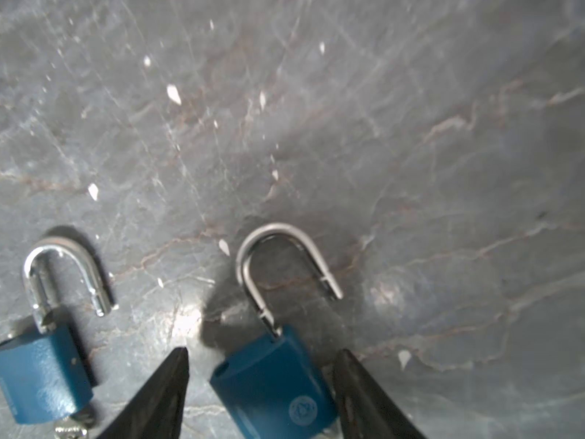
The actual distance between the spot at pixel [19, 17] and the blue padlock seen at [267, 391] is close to 6.4 inches.
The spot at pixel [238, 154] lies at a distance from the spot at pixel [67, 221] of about 3.1 inches.
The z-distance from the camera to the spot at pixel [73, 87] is 3.4 inches.
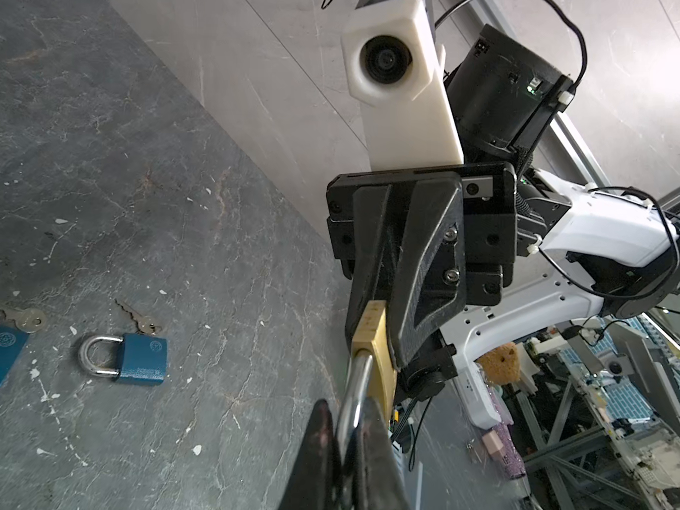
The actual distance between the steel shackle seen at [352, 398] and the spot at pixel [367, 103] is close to 4.4 inches.
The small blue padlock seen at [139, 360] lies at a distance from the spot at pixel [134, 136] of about 11.6 inches.
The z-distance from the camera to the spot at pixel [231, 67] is 25.3 inches.
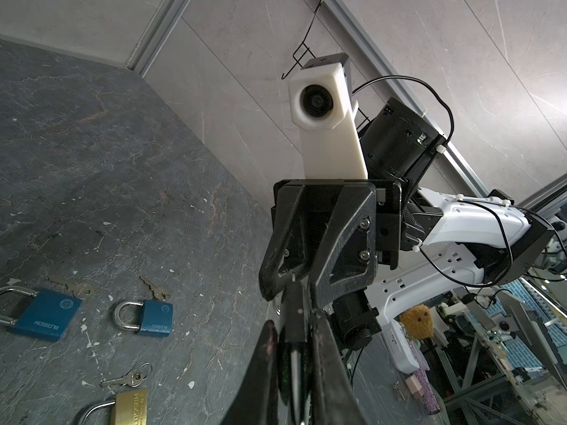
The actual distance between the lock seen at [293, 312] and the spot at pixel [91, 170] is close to 16.5 inches.
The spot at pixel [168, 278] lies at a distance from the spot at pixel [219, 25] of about 24.3 inches.
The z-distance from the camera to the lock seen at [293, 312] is 3.6 inches.
